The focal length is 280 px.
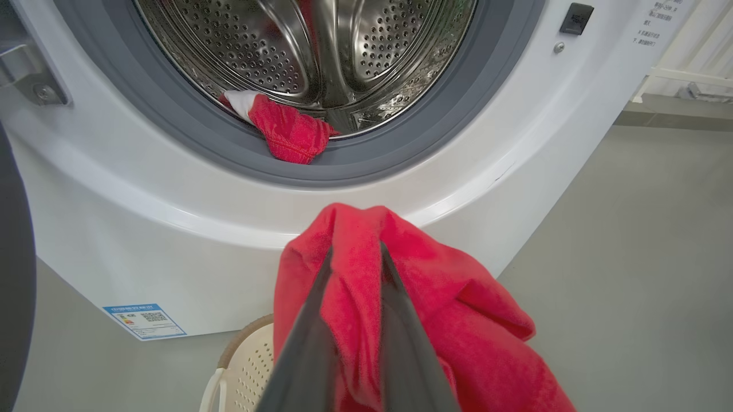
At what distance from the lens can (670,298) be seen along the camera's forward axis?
0.55 metres

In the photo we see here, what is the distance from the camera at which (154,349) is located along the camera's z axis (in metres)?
0.41

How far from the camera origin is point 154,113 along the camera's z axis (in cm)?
19.7

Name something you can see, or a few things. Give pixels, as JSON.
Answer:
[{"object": "cloth", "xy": [458, 320]}]

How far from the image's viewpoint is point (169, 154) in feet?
0.73

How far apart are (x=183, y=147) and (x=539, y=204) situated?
1.266ft

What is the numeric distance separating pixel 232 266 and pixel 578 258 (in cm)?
69.5

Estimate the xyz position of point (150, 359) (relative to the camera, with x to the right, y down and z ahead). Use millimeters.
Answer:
(-310, 232, 396)

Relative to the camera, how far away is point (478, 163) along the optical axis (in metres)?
0.30

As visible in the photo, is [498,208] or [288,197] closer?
[288,197]

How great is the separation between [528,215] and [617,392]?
34.2cm

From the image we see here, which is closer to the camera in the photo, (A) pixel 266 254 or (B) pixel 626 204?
(A) pixel 266 254

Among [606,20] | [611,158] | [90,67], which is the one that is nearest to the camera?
[90,67]

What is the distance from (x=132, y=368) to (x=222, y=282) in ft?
0.73

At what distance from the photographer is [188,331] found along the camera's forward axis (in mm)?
400

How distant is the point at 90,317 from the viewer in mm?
427

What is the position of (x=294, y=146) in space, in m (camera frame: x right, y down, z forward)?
(-0.067, -0.051, 0.268)

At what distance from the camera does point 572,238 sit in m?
0.66
